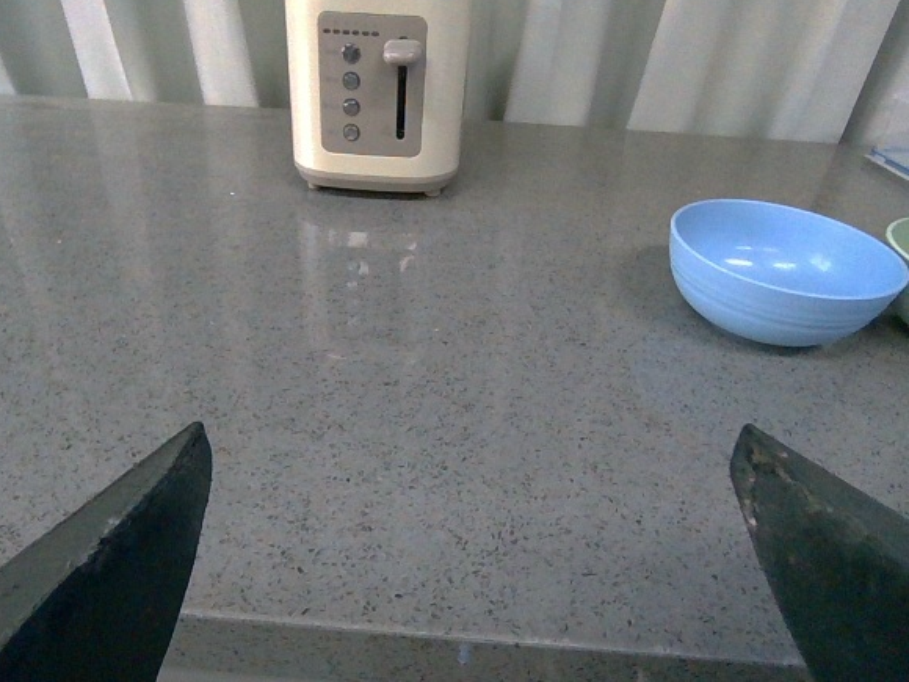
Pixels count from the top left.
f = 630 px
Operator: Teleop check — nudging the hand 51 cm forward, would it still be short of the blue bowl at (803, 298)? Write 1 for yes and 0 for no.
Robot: 0
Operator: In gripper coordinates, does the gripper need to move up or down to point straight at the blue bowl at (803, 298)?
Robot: Down.
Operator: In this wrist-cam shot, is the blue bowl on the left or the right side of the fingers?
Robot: Right.
